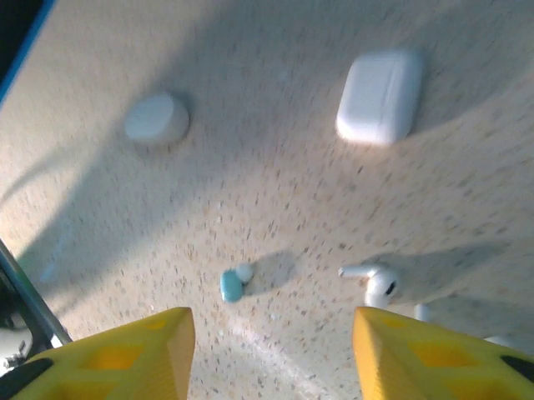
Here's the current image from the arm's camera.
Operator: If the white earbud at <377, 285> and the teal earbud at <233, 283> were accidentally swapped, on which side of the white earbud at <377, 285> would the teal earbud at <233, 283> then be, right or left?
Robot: Right
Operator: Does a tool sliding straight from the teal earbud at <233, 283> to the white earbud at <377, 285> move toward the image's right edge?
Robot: Yes
